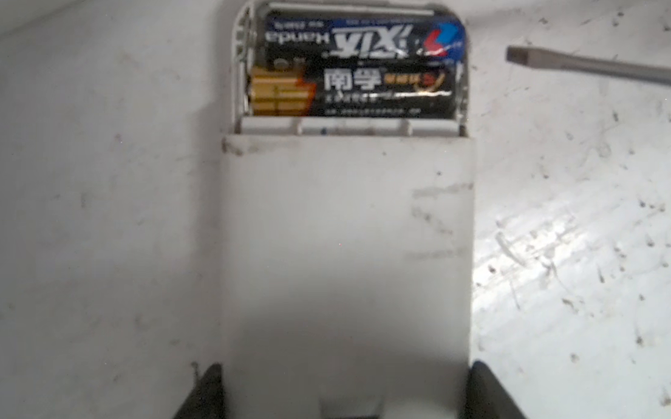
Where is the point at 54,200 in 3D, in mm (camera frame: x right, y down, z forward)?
(-64, -2, 96)

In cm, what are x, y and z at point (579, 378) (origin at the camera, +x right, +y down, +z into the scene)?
(6.2, 3.9, 11.0)

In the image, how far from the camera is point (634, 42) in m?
0.10

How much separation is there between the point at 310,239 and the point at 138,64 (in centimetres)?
5.5

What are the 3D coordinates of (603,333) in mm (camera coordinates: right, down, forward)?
(68, 29, 108)

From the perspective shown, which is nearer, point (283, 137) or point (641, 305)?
point (283, 137)

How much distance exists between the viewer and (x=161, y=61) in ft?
0.30

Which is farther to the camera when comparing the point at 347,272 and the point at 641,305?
the point at 641,305

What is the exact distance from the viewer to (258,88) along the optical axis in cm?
8.3

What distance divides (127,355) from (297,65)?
0.07 meters

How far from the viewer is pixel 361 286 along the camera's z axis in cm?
8.7

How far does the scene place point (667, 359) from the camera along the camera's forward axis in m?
0.11

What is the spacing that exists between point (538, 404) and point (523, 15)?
0.09 meters

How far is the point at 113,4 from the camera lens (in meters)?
0.09

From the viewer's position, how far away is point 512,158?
99 mm

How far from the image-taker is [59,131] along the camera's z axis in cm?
9.3

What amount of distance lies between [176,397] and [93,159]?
0.06 meters

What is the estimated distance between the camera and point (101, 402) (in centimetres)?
10.5

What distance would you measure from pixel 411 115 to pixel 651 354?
8.8cm
